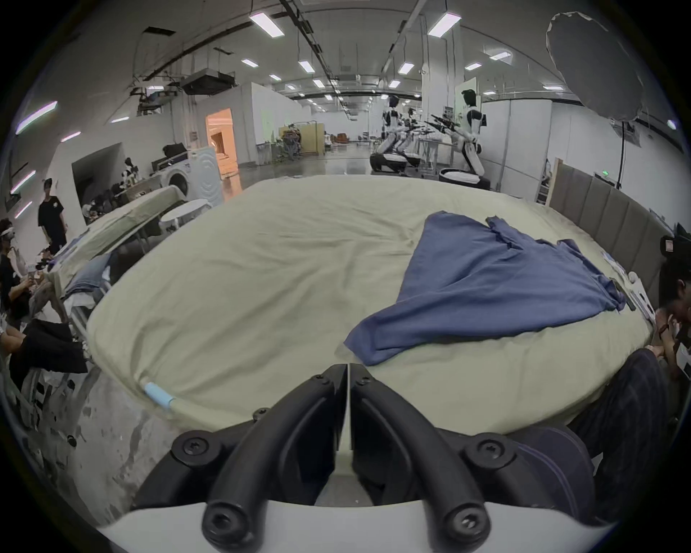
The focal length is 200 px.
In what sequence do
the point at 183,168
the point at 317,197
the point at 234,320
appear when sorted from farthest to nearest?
1. the point at 183,168
2. the point at 317,197
3. the point at 234,320

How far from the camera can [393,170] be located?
3517 millimetres

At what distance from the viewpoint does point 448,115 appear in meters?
3.977

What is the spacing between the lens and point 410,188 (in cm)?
78.0

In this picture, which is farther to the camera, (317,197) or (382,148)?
(382,148)

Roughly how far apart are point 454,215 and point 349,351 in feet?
1.448

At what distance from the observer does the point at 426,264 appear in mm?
319

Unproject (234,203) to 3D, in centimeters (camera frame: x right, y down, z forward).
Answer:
(-44.4, -29.4, 70.7)

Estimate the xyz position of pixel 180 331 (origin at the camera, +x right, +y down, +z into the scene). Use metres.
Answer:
(-0.235, 0.076, 0.221)

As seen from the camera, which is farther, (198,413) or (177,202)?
(177,202)

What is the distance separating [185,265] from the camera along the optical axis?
1.174 ft

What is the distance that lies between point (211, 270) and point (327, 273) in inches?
9.01

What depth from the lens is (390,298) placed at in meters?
0.269

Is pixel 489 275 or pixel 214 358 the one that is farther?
pixel 489 275

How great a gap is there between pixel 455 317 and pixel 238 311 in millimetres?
282

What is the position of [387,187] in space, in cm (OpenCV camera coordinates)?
(16.8, -36.6, 77.5)

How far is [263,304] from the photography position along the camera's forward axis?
264 millimetres

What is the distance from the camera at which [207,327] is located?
0.230 metres

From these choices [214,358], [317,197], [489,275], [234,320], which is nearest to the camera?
[214,358]

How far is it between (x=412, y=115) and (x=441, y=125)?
2642 mm

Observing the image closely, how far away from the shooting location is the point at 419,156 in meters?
4.352

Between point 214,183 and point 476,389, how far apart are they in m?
3.013

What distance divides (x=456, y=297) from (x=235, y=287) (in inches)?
12.75
